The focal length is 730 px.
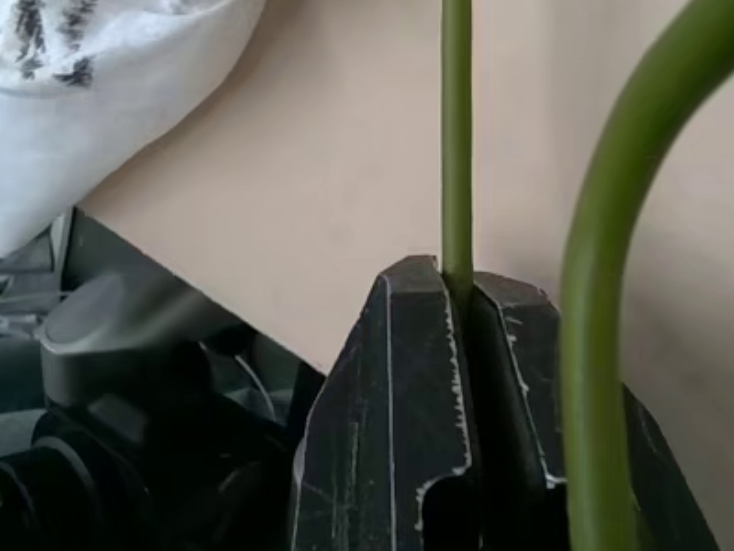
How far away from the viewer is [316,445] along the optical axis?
0.064 meters

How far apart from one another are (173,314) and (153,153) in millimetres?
251

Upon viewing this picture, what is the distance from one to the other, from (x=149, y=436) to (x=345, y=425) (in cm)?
28.2

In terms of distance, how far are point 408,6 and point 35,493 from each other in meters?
0.259

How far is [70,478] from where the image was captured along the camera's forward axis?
0.305 metres

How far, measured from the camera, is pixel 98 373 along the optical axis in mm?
404

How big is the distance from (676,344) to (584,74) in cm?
4.0

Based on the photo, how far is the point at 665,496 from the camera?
6.0 centimetres

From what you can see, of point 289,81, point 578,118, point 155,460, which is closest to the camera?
point 578,118

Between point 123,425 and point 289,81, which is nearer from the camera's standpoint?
point 289,81

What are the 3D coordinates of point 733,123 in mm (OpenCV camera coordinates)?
(47, -19, 90)

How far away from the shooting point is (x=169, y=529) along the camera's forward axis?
11.82 inches

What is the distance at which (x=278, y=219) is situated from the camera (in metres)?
0.146

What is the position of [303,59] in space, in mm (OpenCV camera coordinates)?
(-12, -41, 137)

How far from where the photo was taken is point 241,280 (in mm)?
156

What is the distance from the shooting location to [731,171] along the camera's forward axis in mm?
90

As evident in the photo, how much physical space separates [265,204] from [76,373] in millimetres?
302

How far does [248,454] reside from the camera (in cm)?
32.6

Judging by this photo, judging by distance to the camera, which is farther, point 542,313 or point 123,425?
point 123,425

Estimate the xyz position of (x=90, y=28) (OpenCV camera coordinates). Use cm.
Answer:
(-5.6, -5.0, 14.7)

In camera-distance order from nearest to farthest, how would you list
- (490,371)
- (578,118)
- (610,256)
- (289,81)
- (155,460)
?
(610,256), (490,371), (578,118), (289,81), (155,460)

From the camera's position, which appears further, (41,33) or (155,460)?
(155,460)

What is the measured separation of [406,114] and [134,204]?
8.7cm
